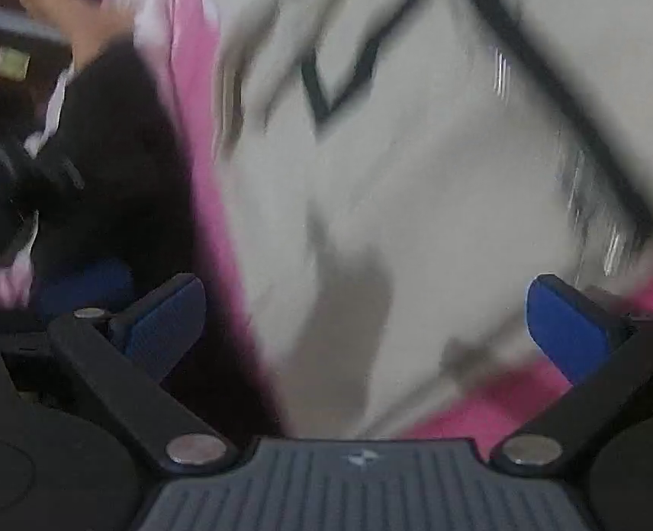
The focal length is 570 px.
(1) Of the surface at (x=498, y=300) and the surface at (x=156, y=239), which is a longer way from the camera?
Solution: the surface at (x=156, y=239)
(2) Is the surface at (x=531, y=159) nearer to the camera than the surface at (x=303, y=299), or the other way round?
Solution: the surface at (x=531, y=159)
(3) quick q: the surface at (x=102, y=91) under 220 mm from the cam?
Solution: no
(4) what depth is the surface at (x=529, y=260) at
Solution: approximately 167 mm
